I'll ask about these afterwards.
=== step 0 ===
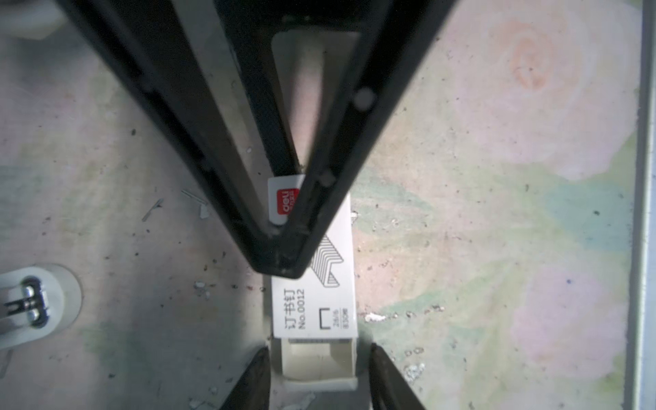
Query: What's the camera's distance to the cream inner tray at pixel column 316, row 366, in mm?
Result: 81
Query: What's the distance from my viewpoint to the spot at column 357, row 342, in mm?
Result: 96
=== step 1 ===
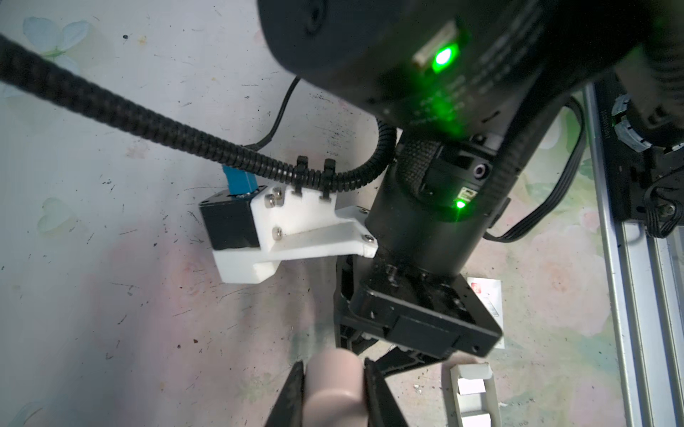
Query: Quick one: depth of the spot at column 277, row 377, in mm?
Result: 212
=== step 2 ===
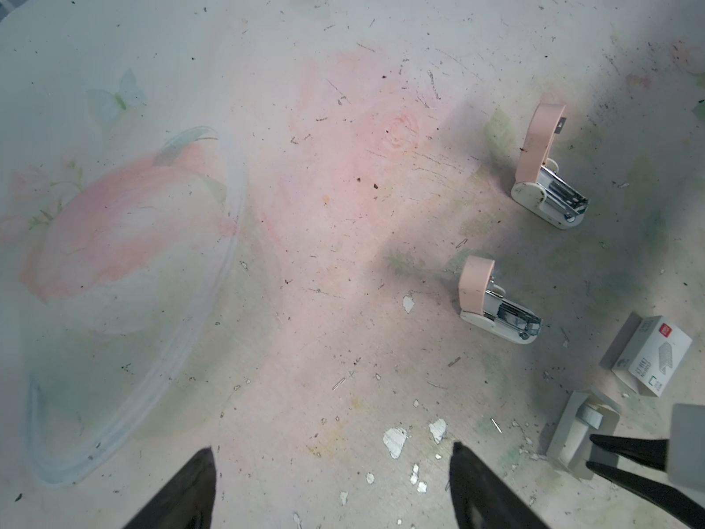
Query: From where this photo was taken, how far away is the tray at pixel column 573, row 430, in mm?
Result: 236
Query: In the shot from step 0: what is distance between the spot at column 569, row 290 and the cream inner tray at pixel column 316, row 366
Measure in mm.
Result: 110
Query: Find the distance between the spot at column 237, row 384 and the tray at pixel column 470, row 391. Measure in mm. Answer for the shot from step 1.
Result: 201
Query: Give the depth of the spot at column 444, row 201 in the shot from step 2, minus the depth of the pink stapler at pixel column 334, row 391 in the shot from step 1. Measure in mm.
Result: 197
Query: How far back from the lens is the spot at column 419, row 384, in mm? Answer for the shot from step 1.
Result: 211
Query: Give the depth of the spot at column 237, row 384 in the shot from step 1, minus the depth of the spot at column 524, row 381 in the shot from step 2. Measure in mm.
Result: -38
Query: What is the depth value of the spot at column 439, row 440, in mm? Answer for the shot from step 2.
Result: 229
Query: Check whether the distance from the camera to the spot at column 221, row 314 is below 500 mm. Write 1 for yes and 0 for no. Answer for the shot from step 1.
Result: 1
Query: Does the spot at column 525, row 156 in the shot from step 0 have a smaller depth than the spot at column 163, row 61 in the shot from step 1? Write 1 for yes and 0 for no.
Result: 1
